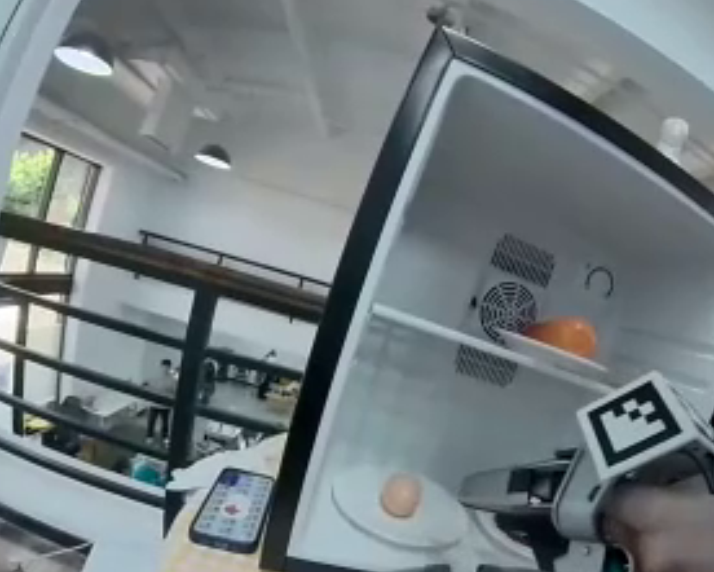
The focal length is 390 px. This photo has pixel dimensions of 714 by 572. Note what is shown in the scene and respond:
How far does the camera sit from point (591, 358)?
0.31m

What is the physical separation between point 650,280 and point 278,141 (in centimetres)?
539.0

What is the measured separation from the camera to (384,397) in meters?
0.49

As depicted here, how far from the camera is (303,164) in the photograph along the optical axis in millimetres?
5320

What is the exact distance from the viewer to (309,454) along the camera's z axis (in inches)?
11.18

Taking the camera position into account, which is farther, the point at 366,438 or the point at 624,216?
the point at 366,438

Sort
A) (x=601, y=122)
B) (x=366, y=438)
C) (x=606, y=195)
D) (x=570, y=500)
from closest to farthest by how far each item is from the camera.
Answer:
(x=570, y=500) < (x=601, y=122) < (x=606, y=195) < (x=366, y=438)

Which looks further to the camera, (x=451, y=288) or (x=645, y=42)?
(x=645, y=42)

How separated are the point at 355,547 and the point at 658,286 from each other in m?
0.49

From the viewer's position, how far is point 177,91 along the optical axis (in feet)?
14.81

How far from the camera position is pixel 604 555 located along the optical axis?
173 millimetres

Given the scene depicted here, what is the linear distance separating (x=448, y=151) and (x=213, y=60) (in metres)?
5.23

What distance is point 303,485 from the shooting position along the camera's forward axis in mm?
285

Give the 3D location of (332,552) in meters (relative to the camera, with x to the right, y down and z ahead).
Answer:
(-0.032, 0.231, 0.300)

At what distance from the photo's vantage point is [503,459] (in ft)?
1.61

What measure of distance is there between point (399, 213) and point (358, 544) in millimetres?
291

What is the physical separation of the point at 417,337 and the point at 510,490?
262 millimetres

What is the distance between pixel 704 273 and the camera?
0.35 m

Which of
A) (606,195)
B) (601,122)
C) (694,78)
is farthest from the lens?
(694,78)

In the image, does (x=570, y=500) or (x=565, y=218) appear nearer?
(x=570, y=500)

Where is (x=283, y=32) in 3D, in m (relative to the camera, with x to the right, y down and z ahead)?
(-0.845, -2.630, 3.975)

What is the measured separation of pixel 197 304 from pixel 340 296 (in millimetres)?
962

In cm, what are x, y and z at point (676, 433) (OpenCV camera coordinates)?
(17.9, 7.9, 16.3)
